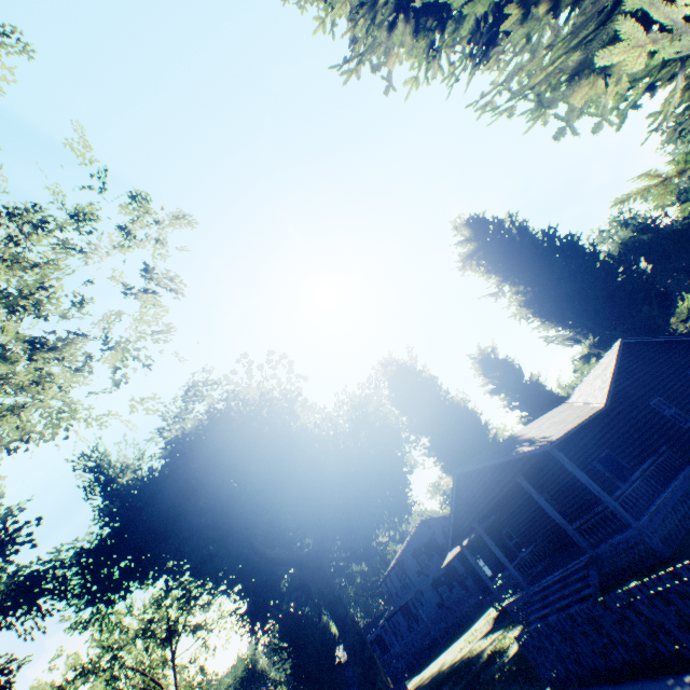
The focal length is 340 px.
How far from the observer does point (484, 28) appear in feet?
22.7

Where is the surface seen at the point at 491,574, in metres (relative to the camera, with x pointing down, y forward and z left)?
(17.21, 25.92, -10.98)

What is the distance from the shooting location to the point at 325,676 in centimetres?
1992

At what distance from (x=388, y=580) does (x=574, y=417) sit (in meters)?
39.5

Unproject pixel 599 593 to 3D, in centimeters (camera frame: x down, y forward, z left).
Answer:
(931, 1293, -956)

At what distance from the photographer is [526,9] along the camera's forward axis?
188 inches

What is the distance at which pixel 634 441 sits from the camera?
15.5 m

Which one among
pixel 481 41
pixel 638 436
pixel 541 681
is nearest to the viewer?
pixel 481 41

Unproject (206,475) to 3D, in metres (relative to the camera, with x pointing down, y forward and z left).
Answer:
(10.74, 28.30, 11.36)

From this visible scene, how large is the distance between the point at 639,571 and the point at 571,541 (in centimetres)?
889

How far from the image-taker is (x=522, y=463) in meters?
14.9

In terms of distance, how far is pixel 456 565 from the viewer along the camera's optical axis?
40.7 meters

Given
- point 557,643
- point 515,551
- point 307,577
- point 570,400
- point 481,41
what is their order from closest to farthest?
1. point 481,41
2. point 557,643
3. point 570,400
4. point 515,551
5. point 307,577

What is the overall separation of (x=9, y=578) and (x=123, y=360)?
79.1 ft

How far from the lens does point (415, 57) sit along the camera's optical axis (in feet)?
23.7

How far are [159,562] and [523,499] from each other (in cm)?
2543

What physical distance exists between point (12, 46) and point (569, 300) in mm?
30440

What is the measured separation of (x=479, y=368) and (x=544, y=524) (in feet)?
57.0

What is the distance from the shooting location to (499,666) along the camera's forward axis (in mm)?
13797

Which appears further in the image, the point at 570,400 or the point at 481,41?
the point at 570,400

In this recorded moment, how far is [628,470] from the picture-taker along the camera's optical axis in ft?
83.1

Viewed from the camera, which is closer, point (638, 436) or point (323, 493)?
point (638, 436)

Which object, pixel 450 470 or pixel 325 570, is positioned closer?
pixel 450 470
